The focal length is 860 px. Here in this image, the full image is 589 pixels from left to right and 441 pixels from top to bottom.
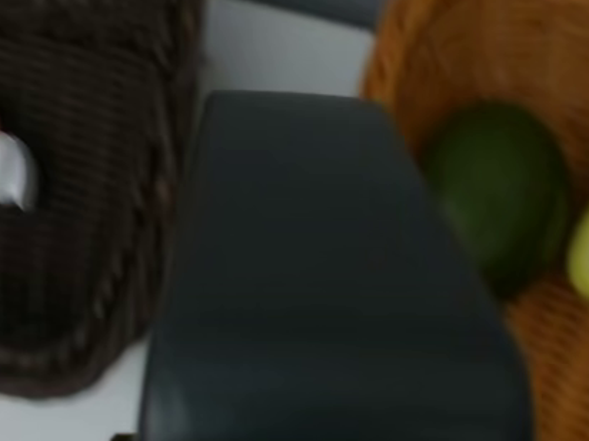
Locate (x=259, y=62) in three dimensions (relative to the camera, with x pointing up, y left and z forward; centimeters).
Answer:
(7.3, 1.6, 39.8)

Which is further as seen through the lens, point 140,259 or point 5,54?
point 5,54

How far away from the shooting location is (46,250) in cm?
36.8

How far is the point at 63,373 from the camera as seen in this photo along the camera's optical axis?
0.30 m

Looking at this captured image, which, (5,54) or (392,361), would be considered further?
(5,54)

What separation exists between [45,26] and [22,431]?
180mm

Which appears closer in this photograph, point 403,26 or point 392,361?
point 392,361

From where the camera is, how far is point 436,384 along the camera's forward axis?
7.5cm

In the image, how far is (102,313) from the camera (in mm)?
303

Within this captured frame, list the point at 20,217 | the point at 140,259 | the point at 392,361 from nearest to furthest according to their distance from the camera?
1. the point at 392,361
2. the point at 140,259
3. the point at 20,217

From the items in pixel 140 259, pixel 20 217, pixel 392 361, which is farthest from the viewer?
pixel 20 217

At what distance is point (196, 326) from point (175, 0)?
0.27 m

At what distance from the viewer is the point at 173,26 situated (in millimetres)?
327

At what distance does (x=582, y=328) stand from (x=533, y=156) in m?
0.07

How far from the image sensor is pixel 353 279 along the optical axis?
0.285 feet

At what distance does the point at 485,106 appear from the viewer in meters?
0.33

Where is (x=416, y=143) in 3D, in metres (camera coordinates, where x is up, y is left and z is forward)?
(0.030, -0.047, 0.337)

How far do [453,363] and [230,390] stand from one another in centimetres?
2.0

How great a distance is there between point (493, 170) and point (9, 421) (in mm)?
224

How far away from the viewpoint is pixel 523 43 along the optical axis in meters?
0.35

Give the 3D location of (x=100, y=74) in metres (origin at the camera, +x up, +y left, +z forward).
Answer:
(0.064, 0.086, 0.382)

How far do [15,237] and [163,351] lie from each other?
1.037 ft

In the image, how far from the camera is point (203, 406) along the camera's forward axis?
0.07 metres
